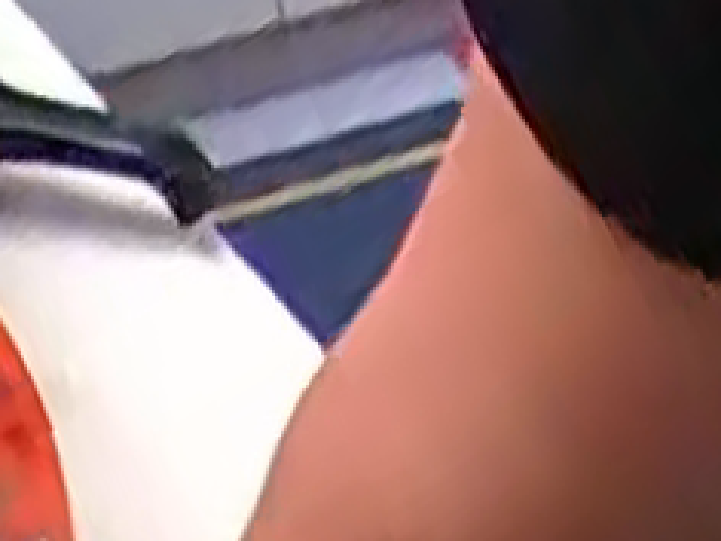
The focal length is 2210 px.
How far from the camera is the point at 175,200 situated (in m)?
0.869

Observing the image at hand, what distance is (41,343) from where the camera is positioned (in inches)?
35.11

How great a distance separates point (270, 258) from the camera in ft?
2.958

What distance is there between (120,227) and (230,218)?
48 millimetres

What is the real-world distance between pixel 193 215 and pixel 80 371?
81mm

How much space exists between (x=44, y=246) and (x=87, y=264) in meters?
0.019

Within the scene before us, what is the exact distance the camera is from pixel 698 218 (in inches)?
13.33

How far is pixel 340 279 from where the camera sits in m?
0.918

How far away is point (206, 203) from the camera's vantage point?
2.895ft

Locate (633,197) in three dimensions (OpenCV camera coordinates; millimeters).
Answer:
(42, -11, 341)

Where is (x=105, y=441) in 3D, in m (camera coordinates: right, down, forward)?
(-0.105, 0.070, 0.904)

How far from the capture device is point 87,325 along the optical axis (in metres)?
0.894

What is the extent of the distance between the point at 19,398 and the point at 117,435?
35.1cm

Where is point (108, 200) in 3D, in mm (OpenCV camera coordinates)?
(-103, -29, 899)

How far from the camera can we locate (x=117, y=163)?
2.801 feet

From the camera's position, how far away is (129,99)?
8.237 feet
